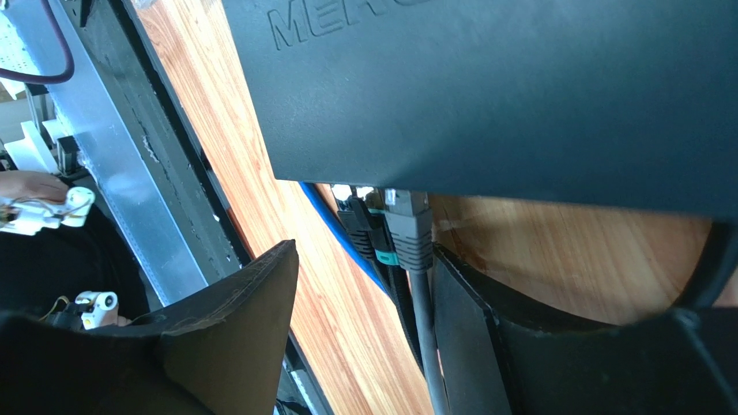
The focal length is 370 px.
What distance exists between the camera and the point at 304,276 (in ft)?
0.810

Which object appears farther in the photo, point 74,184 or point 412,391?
point 74,184

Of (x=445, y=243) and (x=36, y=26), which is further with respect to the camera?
(x=36, y=26)

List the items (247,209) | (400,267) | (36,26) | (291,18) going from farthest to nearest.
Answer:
(36,26) > (247,209) > (400,267) > (291,18)

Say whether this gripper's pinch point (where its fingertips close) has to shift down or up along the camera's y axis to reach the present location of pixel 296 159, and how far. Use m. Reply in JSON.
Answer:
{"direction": "up", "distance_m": 0.034}

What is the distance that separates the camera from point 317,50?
105mm

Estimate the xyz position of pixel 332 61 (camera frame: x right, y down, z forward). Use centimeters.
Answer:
(-0.9, -4.0, 10.3)

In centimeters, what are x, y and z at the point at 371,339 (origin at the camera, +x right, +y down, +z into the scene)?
(0.4, 7.9, 21.9)

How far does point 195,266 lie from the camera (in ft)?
1.393

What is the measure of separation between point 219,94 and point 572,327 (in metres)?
0.221

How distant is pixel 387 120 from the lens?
0.098 metres

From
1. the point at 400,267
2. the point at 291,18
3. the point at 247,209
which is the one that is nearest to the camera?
the point at 291,18

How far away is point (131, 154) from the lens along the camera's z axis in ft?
1.387

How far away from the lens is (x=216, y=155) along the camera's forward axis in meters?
0.267

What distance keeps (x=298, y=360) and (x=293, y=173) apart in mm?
240

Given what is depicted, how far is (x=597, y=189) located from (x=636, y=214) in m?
0.035

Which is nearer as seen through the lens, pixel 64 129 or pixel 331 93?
pixel 331 93

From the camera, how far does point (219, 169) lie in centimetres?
27.2

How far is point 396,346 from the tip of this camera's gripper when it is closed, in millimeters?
81

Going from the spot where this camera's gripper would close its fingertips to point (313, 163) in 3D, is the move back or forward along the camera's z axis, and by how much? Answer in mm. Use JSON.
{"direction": "back", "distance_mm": 20}

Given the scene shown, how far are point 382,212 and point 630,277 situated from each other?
0.252 feet

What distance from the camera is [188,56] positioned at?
0.233 meters

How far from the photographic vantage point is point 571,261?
0.366ft

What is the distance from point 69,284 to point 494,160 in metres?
0.913

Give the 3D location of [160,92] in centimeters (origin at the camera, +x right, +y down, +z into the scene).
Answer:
(-16.6, -9.3, 30.1)

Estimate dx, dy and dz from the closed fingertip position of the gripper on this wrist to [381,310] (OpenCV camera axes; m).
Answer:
(0.010, 0.039, 0.048)

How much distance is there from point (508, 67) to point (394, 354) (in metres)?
0.175
